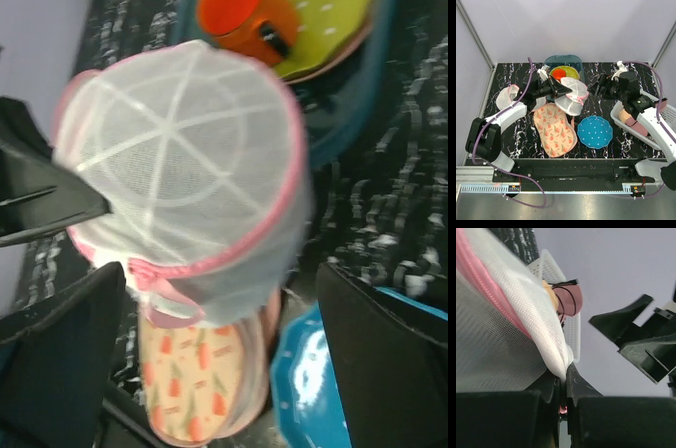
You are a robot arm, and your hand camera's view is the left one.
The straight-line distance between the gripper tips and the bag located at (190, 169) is 3.3 in.
